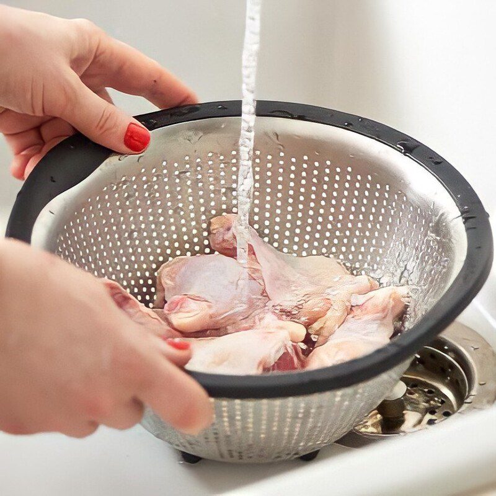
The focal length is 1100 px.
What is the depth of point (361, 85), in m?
0.82
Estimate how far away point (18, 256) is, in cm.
44.5
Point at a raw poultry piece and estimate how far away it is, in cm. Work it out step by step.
Pixel: (296, 279)
Opposite edges: (210, 230), (348, 310)
Apparent span = √((348 - 210)² + (310 - 230)²) = 160 px
Physical span ≈ 9.4 cm
Distance = focal length · physical span / apparent span = 1100 · 9.4 / 160 = 64.6 cm
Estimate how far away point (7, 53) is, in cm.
59.0
